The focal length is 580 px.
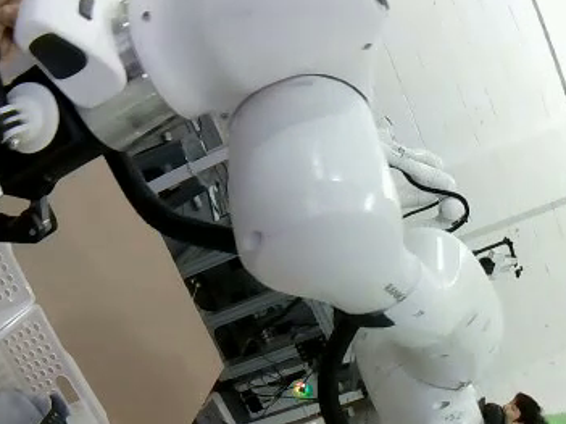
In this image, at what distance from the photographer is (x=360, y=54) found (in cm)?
33.6

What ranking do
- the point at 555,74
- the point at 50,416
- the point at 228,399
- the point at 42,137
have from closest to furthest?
the point at 42,137
the point at 50,416
the point at 228,399
the point at 555,74

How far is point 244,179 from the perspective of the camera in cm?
32.8

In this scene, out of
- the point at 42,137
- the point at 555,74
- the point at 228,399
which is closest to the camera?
the point at 42,137

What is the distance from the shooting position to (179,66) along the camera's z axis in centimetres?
31.3

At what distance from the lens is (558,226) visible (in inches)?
157.63

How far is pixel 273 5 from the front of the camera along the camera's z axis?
0.30 m

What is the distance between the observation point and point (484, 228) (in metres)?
4.12

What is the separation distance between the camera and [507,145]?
391.8 cm

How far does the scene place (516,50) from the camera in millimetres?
3703

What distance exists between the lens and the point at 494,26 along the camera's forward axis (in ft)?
12.10

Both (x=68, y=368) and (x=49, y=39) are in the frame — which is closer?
(x=49, y=39)

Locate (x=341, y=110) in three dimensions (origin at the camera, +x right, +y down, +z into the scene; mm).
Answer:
(32, -59, 333)

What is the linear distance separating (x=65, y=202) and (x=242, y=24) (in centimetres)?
58.7

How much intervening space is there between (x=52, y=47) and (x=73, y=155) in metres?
0.08

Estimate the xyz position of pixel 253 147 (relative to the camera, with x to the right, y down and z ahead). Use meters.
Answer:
(-0.017, -0.036, 0.329)

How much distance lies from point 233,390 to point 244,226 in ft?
9.03

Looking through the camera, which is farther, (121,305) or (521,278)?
(521,278)

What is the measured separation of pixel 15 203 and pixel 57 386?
24.5cm

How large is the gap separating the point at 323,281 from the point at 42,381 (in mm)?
403

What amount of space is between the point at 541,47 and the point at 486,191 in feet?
3.65

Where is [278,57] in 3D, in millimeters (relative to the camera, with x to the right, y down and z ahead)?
(-4, -86, 318)

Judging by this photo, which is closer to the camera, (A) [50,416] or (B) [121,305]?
(A) [50,416]
